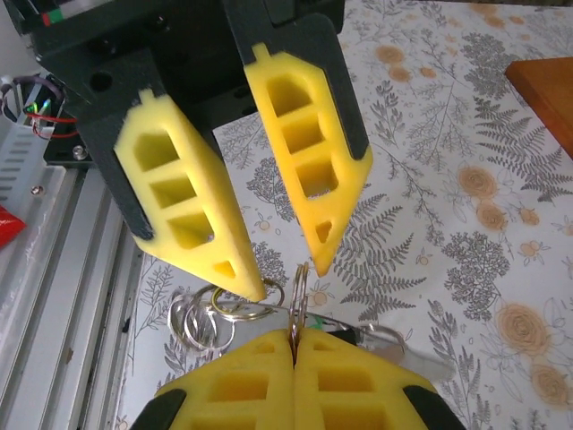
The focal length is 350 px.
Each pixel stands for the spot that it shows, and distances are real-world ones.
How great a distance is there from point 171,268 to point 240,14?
9.26 inches

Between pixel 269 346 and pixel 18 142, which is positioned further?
pixel 18 142

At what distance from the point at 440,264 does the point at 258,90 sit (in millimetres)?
267

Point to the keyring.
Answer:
[299,292]

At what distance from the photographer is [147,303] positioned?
27.1cm

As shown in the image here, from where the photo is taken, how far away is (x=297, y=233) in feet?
1.025

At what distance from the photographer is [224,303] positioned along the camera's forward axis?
0.897 feet

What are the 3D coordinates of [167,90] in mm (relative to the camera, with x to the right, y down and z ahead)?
(-33, -34, 96)

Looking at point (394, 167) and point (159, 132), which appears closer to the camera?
point (159, 132)

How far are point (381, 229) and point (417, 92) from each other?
0.207m

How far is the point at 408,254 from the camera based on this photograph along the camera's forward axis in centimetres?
30.8

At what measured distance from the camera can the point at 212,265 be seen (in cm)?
9.8

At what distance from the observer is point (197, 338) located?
260 millimetres

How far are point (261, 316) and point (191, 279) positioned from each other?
6.5 cm

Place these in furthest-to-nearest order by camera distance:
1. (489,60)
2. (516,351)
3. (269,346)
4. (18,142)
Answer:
(489,60), (18,142), (516,351), (269,346)

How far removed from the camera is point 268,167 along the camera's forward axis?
349 millimetres

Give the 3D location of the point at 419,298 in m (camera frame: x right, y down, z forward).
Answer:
(0.108, 0.069, 0.288)

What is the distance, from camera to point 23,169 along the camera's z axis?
1.076 ft
